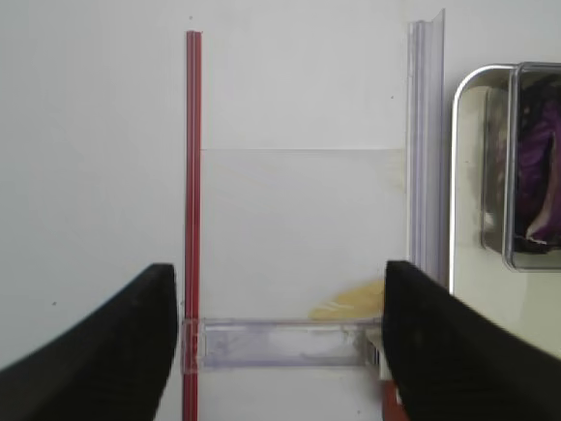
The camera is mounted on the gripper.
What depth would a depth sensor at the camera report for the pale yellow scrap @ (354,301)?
Somewhere near 357 mm.
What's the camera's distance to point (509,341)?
Point (509,341) sits about 81 mm away.
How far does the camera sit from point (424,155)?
Around 350 mm.
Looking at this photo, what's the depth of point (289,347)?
Around 359 mm.
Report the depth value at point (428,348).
I'd estimate 92 mm.
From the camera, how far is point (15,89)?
338 mm from the camera.
